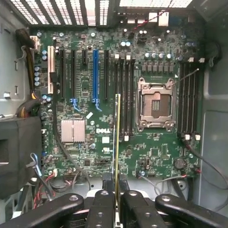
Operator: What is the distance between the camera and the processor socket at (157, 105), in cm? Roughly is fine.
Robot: roughly 37 cm
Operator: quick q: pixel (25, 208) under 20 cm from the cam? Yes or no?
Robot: no
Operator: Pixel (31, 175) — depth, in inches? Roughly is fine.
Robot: roughly 11 in
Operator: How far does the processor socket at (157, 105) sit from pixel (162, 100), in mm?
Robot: roughly 13 mm
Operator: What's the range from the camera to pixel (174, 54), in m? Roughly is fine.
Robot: roughly 0.36 m
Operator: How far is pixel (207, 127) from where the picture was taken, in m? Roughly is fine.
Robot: roughly 0.36 m
